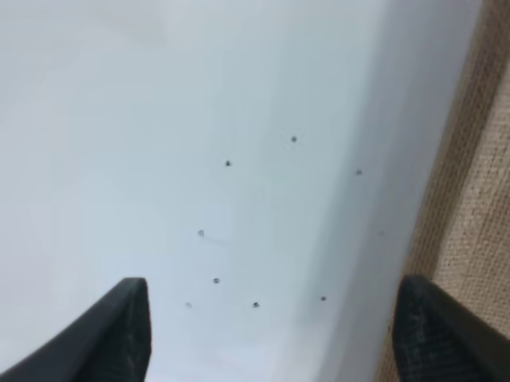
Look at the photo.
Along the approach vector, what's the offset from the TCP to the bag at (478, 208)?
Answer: approximately 7.0 cm
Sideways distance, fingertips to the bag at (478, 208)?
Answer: right by 8.2 cm
